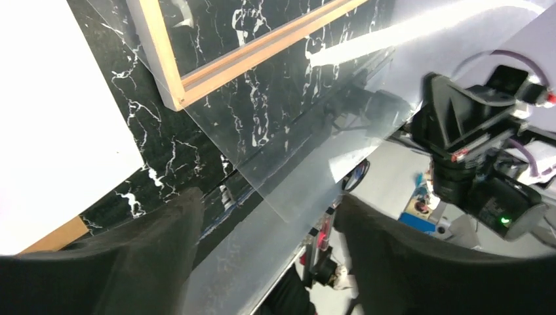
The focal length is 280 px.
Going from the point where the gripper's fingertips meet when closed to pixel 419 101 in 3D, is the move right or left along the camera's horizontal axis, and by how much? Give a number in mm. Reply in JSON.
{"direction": "right", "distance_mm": 151}

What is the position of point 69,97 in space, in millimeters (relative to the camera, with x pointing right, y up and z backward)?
(-155, 48, -214)

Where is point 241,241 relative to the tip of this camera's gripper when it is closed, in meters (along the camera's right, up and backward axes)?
(-0.059, -0.142, -0.411)

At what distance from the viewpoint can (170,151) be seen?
0.317 m

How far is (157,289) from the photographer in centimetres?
9.8

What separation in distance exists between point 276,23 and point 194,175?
0.224m

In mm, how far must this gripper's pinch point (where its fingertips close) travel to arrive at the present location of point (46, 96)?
181

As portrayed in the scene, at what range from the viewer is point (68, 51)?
7.91 inches

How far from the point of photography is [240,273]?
2.060ft

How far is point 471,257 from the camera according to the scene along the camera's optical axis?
0.061 m

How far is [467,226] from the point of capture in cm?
85.3

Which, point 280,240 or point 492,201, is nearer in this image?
point 492,201

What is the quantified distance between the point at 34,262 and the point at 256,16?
1.131 feet

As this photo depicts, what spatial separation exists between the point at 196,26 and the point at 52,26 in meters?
0.122

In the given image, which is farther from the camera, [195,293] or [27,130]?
[195,293]

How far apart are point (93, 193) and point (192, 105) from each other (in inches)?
5.05

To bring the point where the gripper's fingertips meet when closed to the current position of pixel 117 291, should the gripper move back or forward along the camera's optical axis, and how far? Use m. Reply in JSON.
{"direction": "back", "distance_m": 0.076}

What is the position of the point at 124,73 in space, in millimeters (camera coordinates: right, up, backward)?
(-126, 74, -240)

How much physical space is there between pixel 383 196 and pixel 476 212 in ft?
8.969

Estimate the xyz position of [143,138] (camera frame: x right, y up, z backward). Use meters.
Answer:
(-0.129, 0.021, -0.283)

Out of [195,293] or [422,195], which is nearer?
[195,293]

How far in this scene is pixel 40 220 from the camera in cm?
23.5

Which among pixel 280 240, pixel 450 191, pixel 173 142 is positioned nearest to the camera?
pixel 173 142

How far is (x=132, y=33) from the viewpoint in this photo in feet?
0.759

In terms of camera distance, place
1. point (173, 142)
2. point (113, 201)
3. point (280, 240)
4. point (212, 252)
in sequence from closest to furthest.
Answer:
point (113, 201), point (173, 142), point (212, 252), point (280, 240)

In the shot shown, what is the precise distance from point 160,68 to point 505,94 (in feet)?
1.220

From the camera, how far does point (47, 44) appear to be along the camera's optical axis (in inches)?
7.47
